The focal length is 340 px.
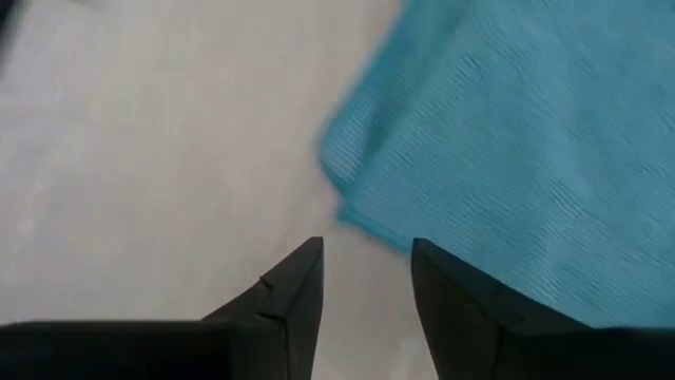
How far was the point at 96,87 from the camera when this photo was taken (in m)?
0.154

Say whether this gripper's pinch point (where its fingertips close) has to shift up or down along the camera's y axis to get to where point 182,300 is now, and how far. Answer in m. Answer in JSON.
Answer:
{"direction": "down", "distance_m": 0.027}

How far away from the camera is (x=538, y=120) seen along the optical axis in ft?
0.471

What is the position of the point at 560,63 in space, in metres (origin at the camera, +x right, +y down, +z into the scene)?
(0.096, -0.056, 0.147)

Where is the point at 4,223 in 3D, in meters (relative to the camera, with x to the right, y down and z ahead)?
(-0.146, 0.014, 0.147)

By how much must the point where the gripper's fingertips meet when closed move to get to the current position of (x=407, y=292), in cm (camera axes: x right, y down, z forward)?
(1.7, 2.3, 2.9)

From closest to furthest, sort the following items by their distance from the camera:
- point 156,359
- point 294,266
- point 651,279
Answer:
point 156,359 → point 294,266 → point 651,279

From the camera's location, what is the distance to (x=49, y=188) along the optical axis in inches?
5.85

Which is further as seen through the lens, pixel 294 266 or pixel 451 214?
pixel 451 214

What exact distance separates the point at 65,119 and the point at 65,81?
0.018 metres

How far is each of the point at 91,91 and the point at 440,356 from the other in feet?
0.581

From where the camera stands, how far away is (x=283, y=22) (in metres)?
0.154

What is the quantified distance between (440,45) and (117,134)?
0.488 feet

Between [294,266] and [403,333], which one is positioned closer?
[294,266]

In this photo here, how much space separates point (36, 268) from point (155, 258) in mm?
52

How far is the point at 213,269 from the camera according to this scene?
0.142 metres

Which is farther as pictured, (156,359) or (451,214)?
(451,214)

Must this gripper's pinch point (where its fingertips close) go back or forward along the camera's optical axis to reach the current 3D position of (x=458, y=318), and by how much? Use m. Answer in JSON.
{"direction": "back", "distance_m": 0.036}

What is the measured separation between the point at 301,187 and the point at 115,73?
0.101 m

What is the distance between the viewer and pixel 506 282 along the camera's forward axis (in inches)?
5.36

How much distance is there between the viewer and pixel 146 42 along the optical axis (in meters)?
0.155

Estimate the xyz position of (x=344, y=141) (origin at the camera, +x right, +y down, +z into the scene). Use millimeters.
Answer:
(2, -21, 146)

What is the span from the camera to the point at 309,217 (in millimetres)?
143

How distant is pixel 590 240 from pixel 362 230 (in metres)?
0.093

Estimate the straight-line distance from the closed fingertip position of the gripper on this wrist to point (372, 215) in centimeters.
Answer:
3.4

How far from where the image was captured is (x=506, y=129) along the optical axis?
144 mm

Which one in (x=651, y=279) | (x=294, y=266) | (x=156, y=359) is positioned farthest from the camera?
(x=651, y=279)
